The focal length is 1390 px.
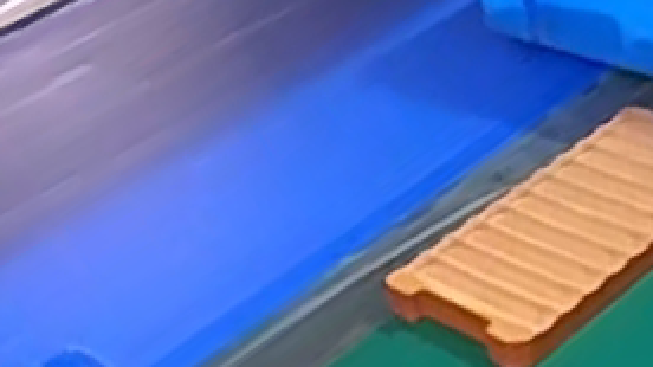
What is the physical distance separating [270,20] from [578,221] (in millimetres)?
330

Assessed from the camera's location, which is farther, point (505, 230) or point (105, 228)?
point (105, 228)

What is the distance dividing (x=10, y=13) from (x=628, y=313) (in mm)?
557

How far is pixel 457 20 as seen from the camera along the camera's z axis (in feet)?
2.733

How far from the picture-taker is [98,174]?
0.761m

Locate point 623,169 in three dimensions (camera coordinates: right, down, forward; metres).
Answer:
(0.135, -0.007, 0.635)

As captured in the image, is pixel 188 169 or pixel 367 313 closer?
pixel 367 313

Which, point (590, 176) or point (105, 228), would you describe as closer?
point (590, 176)

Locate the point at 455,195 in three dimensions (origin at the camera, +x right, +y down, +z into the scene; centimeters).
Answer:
(6.1, 0.5, 66.3)

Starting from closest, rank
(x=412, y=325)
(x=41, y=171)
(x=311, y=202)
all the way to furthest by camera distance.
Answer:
(x=412, y=325)
(x=311, y=202)
(x=41, y=171)

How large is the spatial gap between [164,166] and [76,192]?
0.049m

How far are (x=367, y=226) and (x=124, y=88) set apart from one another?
0.232 m

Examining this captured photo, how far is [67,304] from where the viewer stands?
647 mm

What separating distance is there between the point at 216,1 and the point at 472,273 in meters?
0.380

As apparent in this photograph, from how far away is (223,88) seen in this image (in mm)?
820

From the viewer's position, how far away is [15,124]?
0.805 meters

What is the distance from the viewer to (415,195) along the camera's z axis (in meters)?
0.678

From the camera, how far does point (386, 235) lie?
642 millimetres

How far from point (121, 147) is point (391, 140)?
0.158 meters

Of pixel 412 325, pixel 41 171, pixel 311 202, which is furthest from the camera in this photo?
pixel 41 171

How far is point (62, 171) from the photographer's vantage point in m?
0.767

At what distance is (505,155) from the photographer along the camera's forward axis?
699 millimetres

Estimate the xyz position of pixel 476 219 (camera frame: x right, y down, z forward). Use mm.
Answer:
(67, 16, 618)
